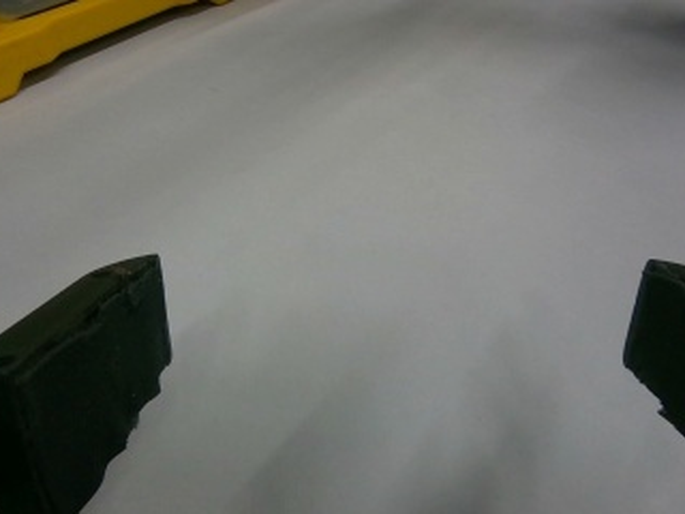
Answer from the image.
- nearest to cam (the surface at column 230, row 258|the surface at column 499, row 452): surface at column 499, row 452
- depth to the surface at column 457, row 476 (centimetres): 12.3
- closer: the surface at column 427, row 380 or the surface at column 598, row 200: surface at column 427, row 380
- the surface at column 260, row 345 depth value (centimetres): 14.5
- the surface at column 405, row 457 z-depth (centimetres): 12.5
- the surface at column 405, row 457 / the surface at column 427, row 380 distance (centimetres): 2.4
